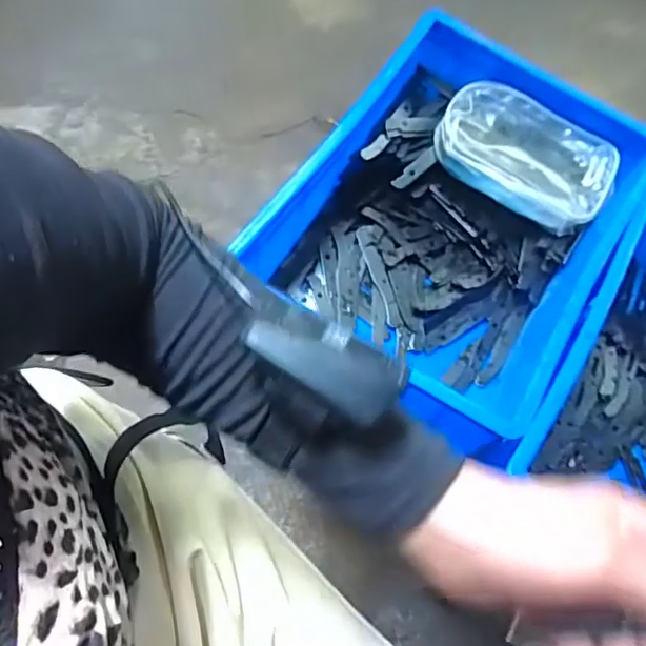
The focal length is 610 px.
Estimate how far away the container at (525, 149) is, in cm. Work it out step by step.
Edge pixels: (446, 110), (605, 201)
Real size ≈ 20.4 cm
Apparent size = √((605 - 446)² + (201 - 110)²) = 183 px
Depth = focal length × real size / apparent size = 610 × 20.4 / 183 = 68.0 cm
